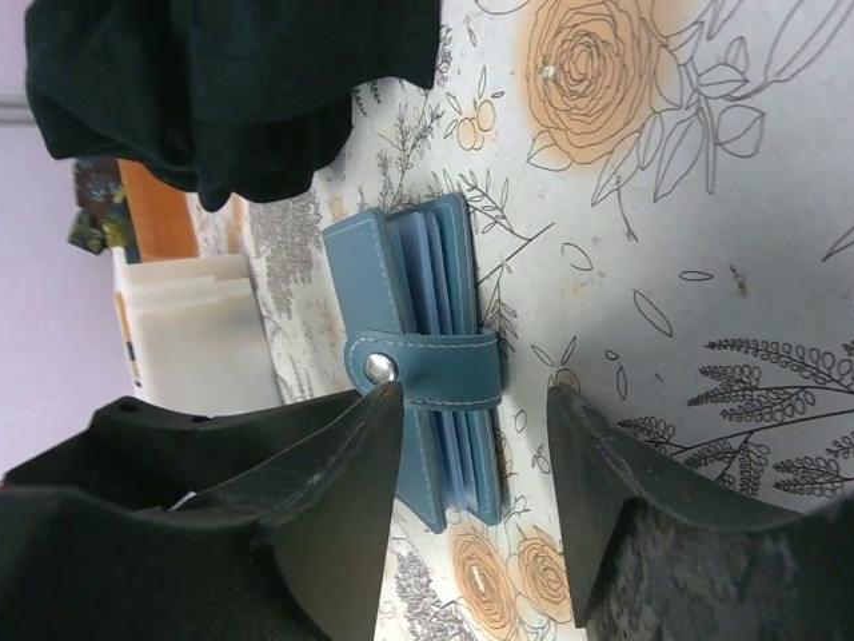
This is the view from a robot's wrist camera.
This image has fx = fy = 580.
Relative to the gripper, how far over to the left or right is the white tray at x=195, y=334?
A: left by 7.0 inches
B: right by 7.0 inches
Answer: A
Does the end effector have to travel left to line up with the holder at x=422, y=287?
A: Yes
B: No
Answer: A
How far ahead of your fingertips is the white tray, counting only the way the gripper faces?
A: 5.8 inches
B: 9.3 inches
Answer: A
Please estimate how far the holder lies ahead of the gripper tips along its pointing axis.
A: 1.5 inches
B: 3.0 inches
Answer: A
